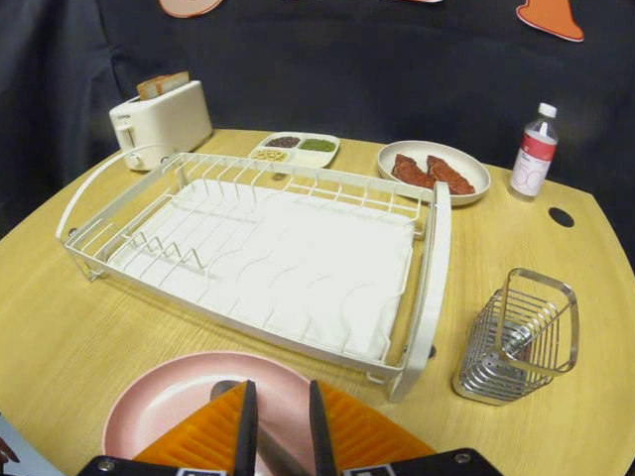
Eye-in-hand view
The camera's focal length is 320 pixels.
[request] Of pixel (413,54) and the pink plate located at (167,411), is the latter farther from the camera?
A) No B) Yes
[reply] A
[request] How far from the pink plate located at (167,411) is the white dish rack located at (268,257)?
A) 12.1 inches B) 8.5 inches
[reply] B
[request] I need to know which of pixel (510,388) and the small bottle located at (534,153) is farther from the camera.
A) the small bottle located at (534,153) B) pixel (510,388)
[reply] A
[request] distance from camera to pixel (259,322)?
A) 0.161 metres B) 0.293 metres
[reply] B
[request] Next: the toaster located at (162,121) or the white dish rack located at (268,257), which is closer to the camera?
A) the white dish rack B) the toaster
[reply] A
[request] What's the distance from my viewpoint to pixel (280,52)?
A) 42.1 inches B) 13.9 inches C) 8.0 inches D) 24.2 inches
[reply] D
